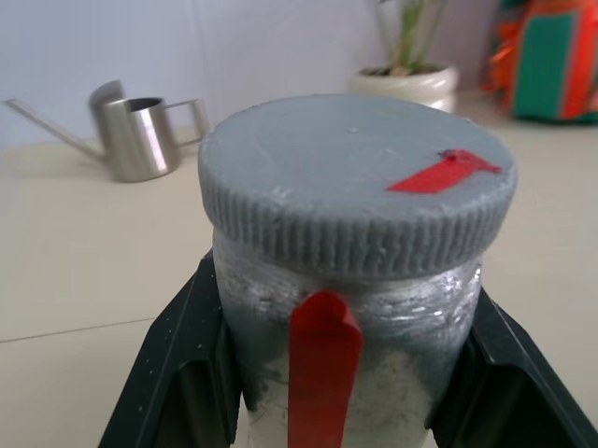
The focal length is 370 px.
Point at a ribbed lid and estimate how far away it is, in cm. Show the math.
Pixel: (337, 159)
Edge pixels: (199, 174), (510, 198)
Span in pixels = sqrt((510 - 199)**2 + (198 - 174)**2) = 312 px
Physical span ~ 4.7 cm
Distance from the camera = focal length * physical span / span in pixels = 370 * 4.7 / 312 = 5.6 cm
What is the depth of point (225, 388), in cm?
6.4
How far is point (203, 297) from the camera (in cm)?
6.9
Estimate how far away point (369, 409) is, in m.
0.06
